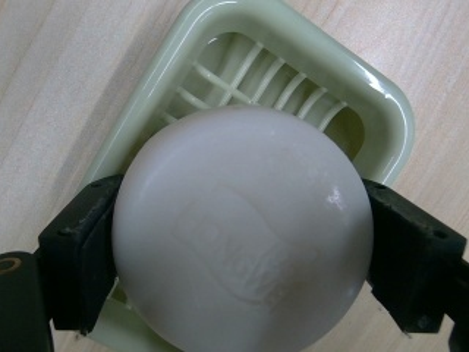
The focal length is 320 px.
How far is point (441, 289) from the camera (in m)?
0.068
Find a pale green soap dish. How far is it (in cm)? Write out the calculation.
Pixel: (387, 103)
Edge pixels: (135, 91), (401, 92)
Span in the image = √((401 - 135)² + (92 - 91)²) = 266 px
True span ≈ 8.3 cm
Depth = focal length · true span / span in the image = 320 · 8.3 / 266 = 10.0 cm
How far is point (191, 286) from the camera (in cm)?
7.3
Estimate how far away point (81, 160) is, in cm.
12.6
